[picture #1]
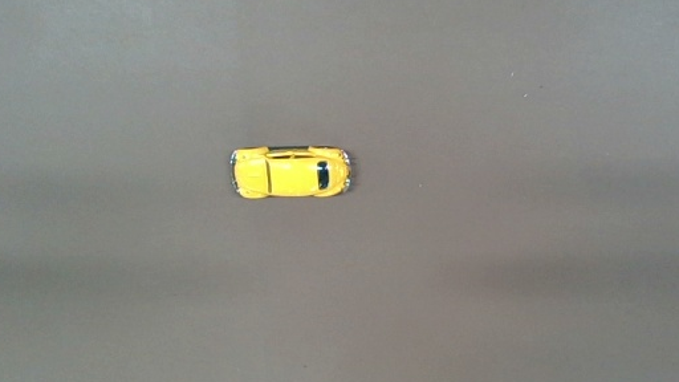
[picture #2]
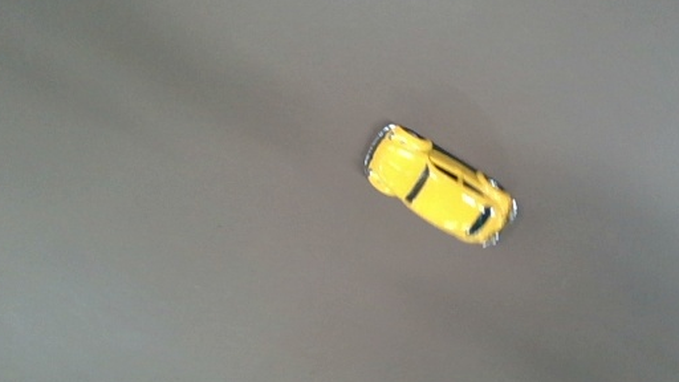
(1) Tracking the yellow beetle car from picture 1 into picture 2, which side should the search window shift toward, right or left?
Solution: Right.
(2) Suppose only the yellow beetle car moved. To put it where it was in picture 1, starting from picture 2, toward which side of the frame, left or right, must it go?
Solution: Left.
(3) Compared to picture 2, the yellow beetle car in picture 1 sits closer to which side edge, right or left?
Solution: Left.
